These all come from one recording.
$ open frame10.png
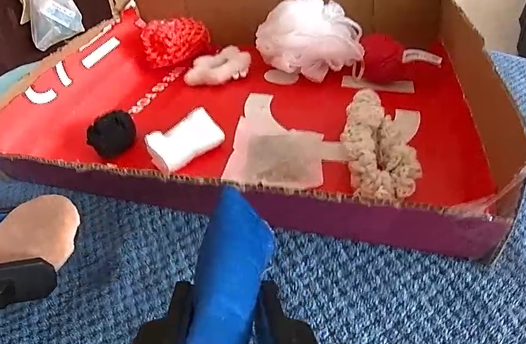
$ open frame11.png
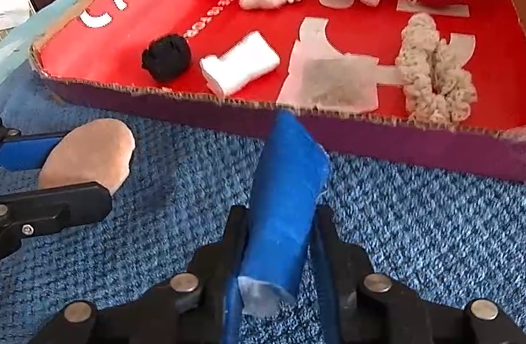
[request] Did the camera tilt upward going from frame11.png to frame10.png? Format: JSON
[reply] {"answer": "yes"}
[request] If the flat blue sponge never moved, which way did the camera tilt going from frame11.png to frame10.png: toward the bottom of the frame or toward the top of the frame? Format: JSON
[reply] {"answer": "toward the top of the frame"}
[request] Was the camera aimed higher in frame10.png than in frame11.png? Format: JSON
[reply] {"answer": "yes"}
